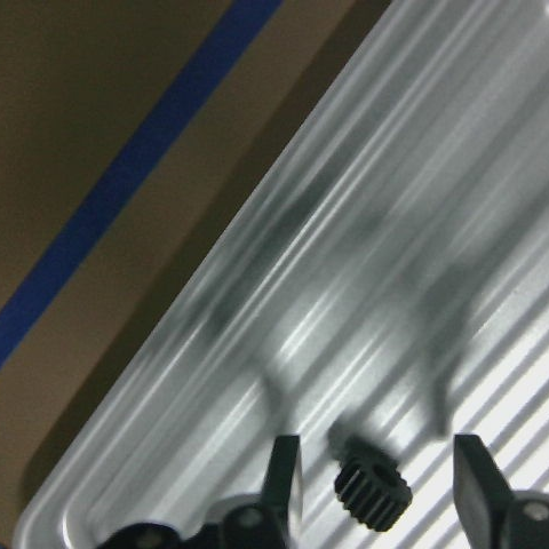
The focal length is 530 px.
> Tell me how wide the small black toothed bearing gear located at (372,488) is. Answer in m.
0.022
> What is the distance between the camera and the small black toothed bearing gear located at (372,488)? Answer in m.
0.149
